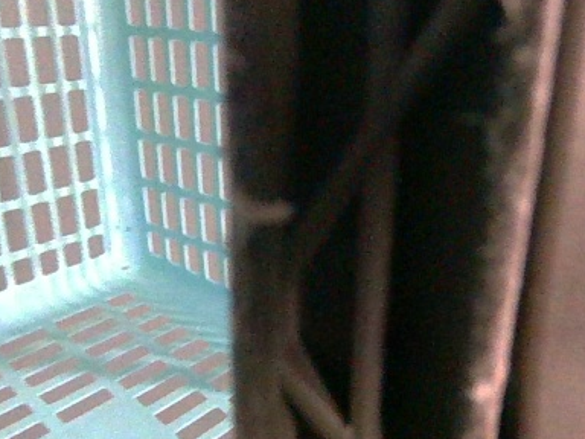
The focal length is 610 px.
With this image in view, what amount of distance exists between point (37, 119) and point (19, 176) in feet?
0.098

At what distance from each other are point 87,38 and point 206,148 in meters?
0.085

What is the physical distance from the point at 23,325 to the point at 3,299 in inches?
0.67

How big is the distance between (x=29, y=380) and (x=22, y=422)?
2.8cm

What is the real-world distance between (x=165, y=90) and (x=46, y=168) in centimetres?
7.4

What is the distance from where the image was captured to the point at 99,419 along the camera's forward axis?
0.270 metres

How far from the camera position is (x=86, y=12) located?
32.1 centimetres

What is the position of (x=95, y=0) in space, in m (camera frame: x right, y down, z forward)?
(-0.100, -0.112, 0.320)

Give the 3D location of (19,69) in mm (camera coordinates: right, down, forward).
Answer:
(-132, -73, 308)

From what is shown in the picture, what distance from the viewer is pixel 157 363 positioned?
0.301 meters

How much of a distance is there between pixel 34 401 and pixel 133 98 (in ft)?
0.520

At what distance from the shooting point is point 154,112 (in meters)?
0.331

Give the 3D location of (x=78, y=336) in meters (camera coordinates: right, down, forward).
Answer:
(-0.110, 0.060, 0.326)

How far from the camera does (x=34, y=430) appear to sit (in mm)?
267

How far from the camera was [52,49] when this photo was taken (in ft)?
1.039

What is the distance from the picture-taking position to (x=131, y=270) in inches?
14.59

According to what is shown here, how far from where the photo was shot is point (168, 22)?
30.5 cm

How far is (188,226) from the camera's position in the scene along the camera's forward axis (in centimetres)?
34.2
